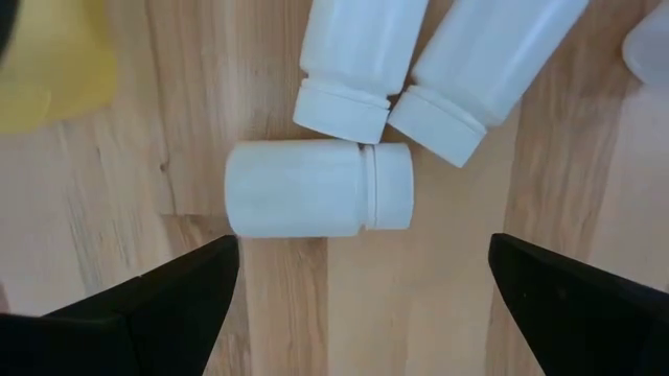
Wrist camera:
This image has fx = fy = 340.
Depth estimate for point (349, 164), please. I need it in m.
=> 0.125 m
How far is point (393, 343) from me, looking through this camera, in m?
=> 0.189 m
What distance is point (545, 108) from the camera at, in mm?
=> 154 mm
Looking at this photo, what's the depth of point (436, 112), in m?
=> 0.121 m
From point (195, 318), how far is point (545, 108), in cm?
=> 16.4 cm
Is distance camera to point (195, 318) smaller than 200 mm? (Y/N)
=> Y
